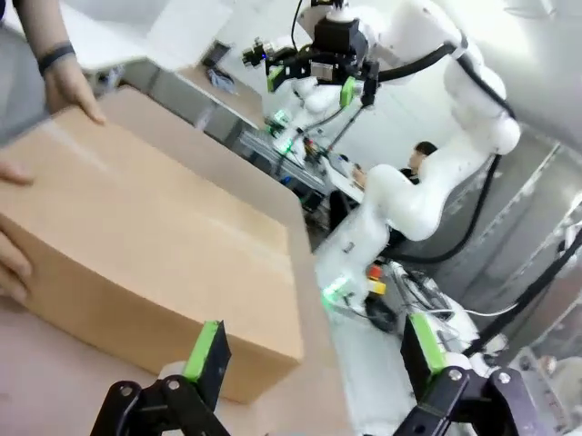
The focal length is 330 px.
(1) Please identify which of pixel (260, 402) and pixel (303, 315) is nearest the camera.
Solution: The closer one is pixel (260, 402).
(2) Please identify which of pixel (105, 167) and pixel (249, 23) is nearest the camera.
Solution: The closer one is pixel (105, 167).
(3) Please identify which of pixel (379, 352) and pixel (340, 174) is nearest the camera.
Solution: The closer one is pixel (379, 352).
